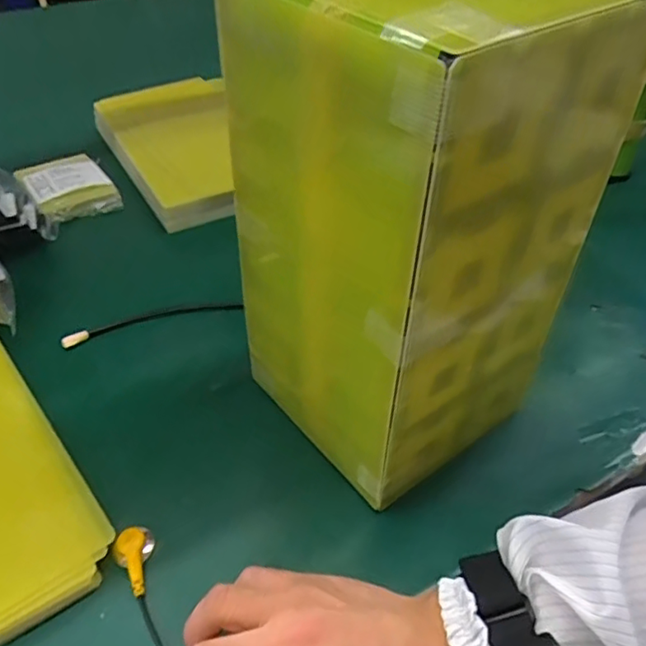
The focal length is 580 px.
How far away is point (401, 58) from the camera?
0.195m

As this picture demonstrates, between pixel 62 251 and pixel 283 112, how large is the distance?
1.330 feet

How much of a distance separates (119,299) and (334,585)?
0.405m

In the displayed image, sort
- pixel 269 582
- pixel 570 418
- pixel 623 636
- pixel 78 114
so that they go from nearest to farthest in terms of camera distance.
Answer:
pixel 623 636, pixel 269 582, pixel 570 418, pixel 78 114

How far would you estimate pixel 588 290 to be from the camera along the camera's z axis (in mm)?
522

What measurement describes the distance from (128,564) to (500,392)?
0.844 feet

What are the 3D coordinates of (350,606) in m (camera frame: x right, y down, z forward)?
(0.014, 0.142, 0.291)

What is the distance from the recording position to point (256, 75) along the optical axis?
26.9 centimetres

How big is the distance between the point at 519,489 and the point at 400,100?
278 millimetres

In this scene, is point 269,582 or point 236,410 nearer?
point 269,582

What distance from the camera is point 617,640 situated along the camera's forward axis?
0.833 feet

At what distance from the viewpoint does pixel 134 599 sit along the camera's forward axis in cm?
32.8

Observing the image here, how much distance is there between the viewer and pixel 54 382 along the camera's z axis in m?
0.449

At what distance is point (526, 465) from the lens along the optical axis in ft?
1.298

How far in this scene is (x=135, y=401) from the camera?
0.451 metres

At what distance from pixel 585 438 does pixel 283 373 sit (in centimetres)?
22.1

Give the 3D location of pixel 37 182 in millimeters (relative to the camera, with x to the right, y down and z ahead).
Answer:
(-300, -148, 611)

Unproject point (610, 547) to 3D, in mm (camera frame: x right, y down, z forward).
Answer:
(133, 104, 269)

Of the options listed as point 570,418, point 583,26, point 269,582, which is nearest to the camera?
point 583,26

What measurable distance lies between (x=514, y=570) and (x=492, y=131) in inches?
8.42

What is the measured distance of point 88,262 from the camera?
601 mm

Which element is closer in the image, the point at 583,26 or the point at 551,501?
the point at 583,26

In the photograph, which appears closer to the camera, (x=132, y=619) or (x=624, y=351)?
(x=132, y=619)
